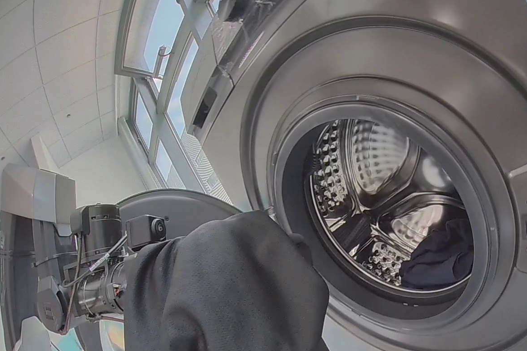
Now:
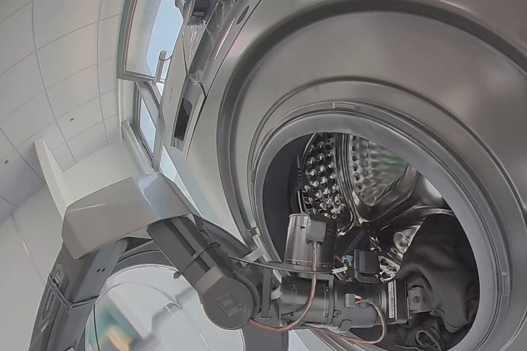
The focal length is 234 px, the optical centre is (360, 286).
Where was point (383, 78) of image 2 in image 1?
[396, 78]
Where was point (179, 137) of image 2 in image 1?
[198, 124]
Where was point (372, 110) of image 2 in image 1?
[387, 102]
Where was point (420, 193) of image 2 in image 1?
[418, 181]
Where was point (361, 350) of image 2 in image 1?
[365, 323]
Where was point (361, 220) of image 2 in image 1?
[362, 208]
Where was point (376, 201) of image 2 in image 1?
[377, 190]
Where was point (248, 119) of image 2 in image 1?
[273, 108]
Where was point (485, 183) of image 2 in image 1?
[474, 157]
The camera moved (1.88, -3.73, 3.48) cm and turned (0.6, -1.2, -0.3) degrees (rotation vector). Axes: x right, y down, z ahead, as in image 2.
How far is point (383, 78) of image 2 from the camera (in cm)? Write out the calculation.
Same point in image 1: (396, 78)
Lens distortion: too large to triangulate
Estimated depth ≈ 11.2 cm
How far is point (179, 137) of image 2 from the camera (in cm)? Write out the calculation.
Same point in image 1: (198, 124)
Lens distortion: too large to triangulate
Estimated depth ≈ 28.4 cm
